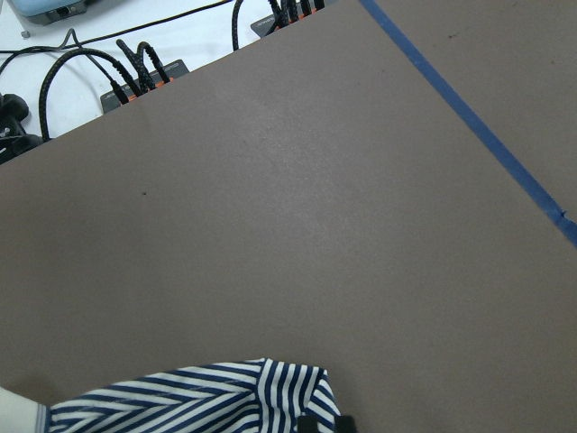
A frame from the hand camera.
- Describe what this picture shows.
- A brown surface with a strip of blue tape on the right, a navy and white striped cloth at the bottom edge, and black cables plugged into dark devices on a white surface at the top left.
- Camera distance of point column 364, row 171? A rough figure will do. Use a full sentence.
- The camera sees point column 364, row 171 at a depth of 0.27 m.
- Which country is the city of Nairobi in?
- Kenya
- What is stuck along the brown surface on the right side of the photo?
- a strip of blue tape
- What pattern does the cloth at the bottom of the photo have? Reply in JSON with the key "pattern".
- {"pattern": "stripes"}
- What distance is point column 352, row 216 from the camera at? A rough figure will do. Use a full sentence.
- Looking through the camera, point column 352, row 216 is about 0.26 m away.
